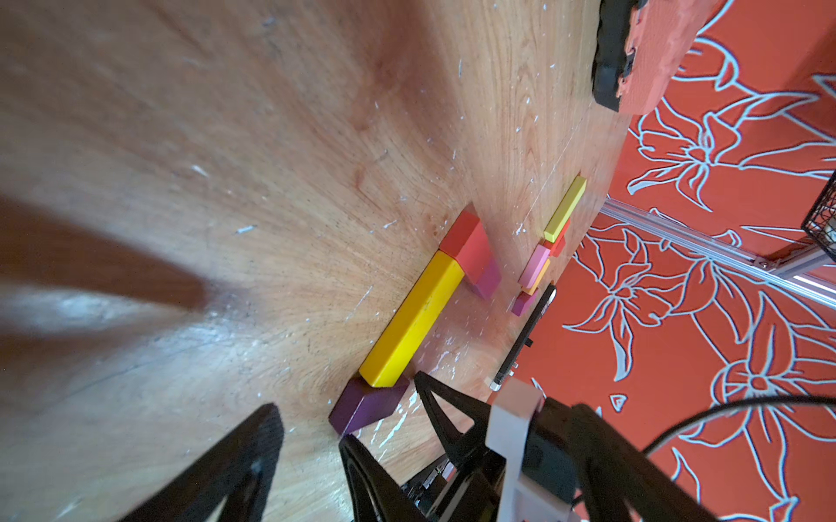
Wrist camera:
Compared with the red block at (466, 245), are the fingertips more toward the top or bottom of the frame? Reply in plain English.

The fingertips are nearer the bottom of the frame than the red block at (466, 245).

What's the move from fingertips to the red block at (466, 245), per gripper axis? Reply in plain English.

The move is 1.1 inches to the right, 0.2 inches up and 4.4 inches forward.

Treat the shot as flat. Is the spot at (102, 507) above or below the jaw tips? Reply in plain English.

The spot at (102, 507) appears below the jaw tips in the shot.

